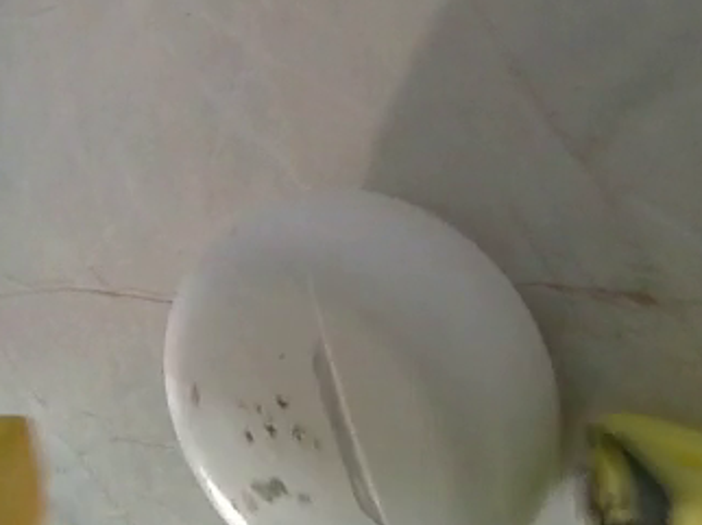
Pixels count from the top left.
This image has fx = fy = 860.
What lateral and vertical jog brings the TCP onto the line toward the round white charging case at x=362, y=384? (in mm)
right 5 mm, then up 13 mm
